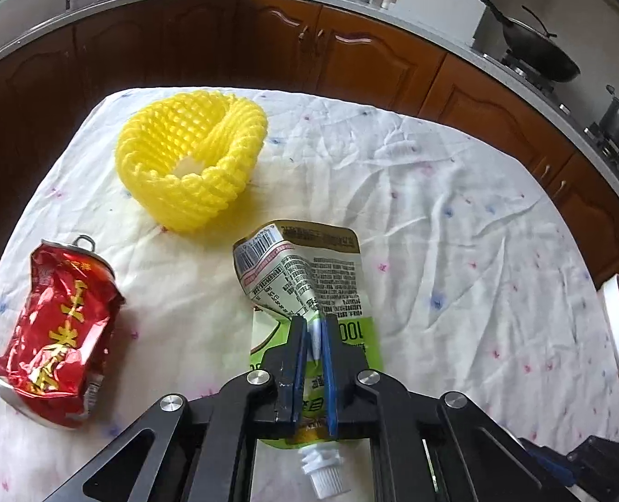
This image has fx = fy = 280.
Which object lies further away from the lens, the spot at (371, 274) or the spot at (448, 37)?
the spot at (448, 37)
Estimate the real-world distance between the spot at (371, 274) and the spot at (497, 107). [cm]
75.4 centimeters
please estimate depth for the spot at (493, 63)
[cm]
54.9 centimeters
Is the spot at (172, 356) less than 30 centimeters out from the lens? Return a boolean.
true
